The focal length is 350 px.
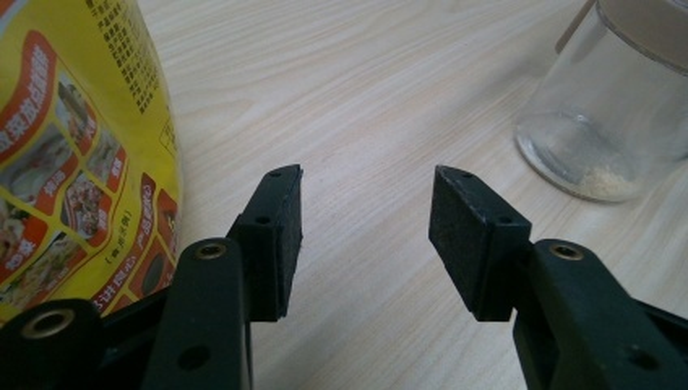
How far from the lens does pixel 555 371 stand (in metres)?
0.059

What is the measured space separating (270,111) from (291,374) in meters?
0.137

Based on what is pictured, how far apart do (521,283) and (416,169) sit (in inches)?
4.61

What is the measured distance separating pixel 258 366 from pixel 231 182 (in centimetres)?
8.4

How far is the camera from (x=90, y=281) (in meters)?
0.082

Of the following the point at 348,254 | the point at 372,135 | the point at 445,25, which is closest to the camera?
the point at 348,254

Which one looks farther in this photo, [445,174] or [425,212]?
[425,212]

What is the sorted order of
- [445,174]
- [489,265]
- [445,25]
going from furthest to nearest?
[445,25], [445,174], [489,265]

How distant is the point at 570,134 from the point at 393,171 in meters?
0.094

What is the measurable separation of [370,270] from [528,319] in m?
0.084

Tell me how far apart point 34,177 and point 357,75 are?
0.632ft

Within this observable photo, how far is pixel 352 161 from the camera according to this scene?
186 millimetres

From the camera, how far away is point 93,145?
8.2 centimetres

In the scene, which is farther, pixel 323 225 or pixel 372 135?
pixel 372 135

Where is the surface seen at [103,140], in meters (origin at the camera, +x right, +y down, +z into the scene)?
(-0.059, -0.013, 0.086)

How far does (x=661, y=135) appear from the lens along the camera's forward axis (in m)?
0.161

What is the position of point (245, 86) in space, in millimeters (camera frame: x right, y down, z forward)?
(-59, -65, 210)

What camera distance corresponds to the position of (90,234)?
0.257 ft

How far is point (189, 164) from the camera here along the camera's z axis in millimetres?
172

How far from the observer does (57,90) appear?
7.1 centimetres

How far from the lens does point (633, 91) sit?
0.157 m

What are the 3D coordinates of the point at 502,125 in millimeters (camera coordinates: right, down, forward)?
(99, -43, 219)

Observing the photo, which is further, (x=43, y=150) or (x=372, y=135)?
(x=372, y=135)
